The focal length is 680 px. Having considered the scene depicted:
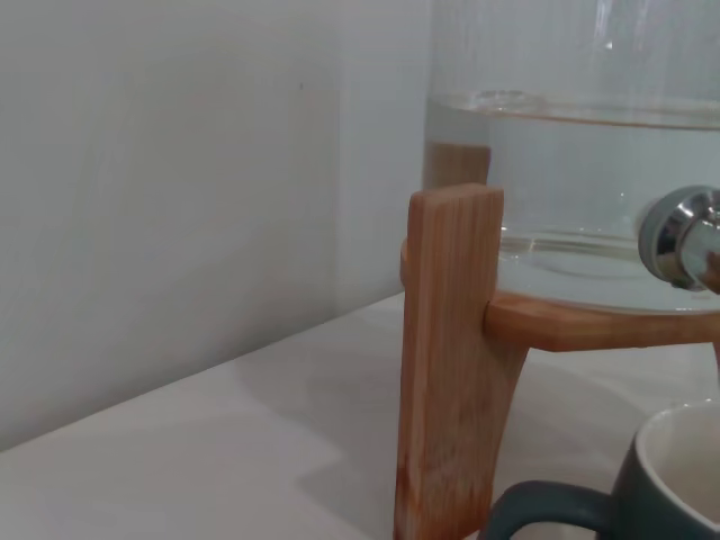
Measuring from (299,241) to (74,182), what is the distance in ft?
0.510

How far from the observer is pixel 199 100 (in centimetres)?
36.1

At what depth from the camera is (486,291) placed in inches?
9.27

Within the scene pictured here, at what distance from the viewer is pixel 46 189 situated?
1.035 ft

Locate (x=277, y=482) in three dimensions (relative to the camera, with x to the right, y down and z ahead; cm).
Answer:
(-3.3, 9.2, 30.3)

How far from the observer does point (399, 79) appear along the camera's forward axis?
1.564ft

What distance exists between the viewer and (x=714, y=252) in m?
0.204

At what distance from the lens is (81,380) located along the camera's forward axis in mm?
354

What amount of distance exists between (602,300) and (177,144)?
0.752 feet

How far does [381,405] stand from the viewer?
369 millimetres

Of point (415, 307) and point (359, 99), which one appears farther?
point (359, 99)

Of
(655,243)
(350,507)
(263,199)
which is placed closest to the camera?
(655,243)

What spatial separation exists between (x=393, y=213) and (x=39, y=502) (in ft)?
1.012

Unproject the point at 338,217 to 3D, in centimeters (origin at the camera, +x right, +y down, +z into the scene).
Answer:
(-1.0, -3.8, 46.5)

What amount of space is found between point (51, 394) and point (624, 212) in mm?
278

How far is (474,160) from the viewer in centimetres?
24.7

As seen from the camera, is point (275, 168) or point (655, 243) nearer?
point (655, 243)
